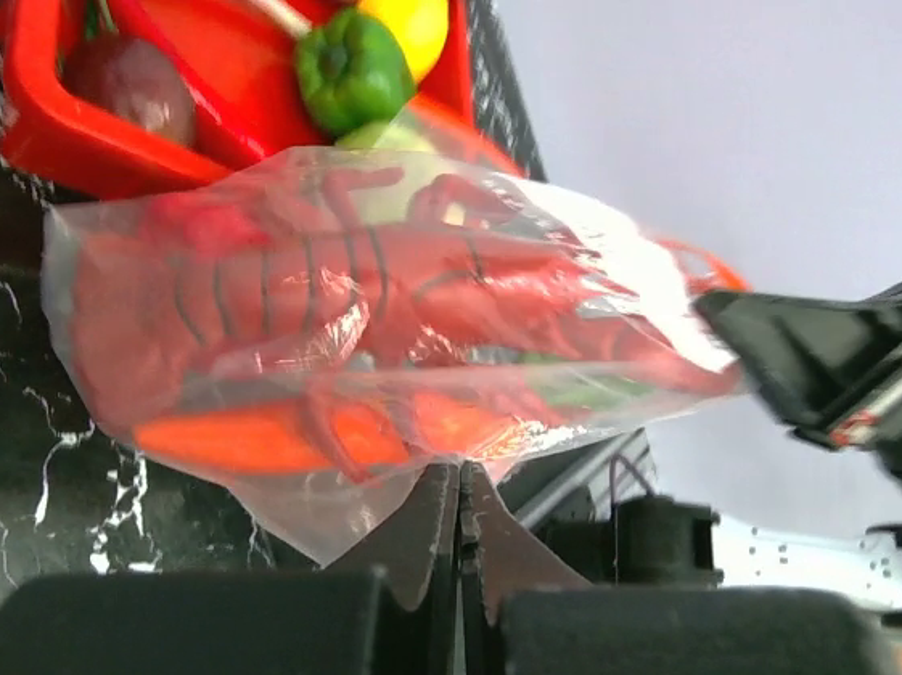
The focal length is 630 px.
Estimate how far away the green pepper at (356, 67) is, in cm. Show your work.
Physical size ≈ 7.2 cm
Endpoints: (300, 87), (402, 52)
Size in the image = √((402 − 300)² + (87 − 52)²) = 108 px
Depth = focal length × physical size / size in the image = 630 × 7.2 / 108 = 42.0 cm
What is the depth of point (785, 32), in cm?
63.9
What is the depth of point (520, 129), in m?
0.722
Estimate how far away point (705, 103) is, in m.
0.694
